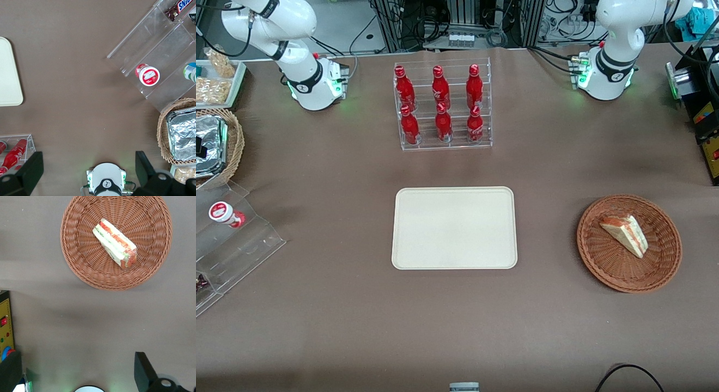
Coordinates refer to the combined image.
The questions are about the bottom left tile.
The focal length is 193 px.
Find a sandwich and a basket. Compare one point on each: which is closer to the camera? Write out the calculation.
Sandwich: pixel (114, 243), depth ~ 46.7 cm
Basket: pixel (83, 246), depth ~ 56.3 cm
Comparison: 46.7 < 56.3
Closer to the camera: sandwich
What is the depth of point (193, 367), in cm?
65.7
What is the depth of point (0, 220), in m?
0.567
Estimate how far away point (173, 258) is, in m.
0.560
